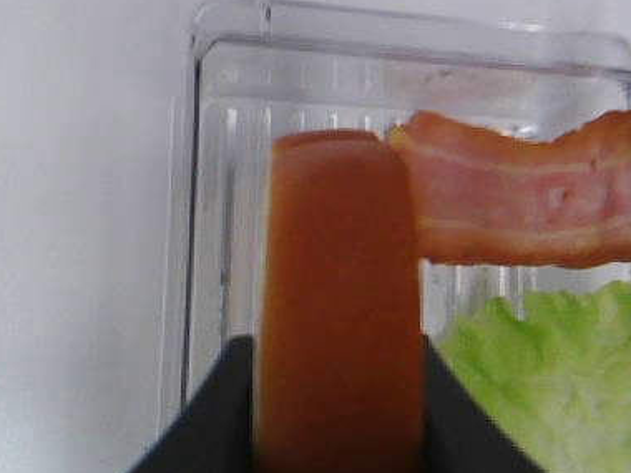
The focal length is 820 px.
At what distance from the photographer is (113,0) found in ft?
0.820

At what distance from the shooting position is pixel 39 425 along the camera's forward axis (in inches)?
9.60

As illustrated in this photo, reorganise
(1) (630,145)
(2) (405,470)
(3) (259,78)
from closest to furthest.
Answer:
(2) (405,470) → (1) (630,145) → (3) (259,78)

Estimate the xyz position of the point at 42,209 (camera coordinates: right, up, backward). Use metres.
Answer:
(-0.081, 0.008, -0.245)

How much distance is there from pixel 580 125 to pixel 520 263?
0.161ft

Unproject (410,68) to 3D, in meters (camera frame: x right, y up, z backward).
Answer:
(0.027, 0.048, -0.231)

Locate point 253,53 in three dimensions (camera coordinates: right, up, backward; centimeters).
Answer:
(-1.6, 4.8, -21.2)

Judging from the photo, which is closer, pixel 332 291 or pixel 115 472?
pixel 332 291

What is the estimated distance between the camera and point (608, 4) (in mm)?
293

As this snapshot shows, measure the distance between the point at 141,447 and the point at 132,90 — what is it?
108mm

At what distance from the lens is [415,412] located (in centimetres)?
9.2

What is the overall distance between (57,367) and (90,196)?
5.1 centimetres

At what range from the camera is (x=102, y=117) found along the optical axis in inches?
9.80

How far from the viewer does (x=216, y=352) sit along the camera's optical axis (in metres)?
0.257

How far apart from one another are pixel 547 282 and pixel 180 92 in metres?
0.136

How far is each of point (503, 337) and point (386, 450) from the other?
0.182 m

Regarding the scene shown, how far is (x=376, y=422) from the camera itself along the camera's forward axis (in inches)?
3.43

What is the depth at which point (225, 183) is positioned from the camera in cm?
25.8

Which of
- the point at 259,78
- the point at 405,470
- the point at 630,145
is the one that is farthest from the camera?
the point at 259,78

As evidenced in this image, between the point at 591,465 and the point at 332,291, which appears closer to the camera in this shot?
the point at 332,291

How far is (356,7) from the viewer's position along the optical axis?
26.9cm

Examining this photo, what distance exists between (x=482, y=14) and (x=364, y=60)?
0.256 feet

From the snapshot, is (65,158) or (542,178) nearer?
(65,158)
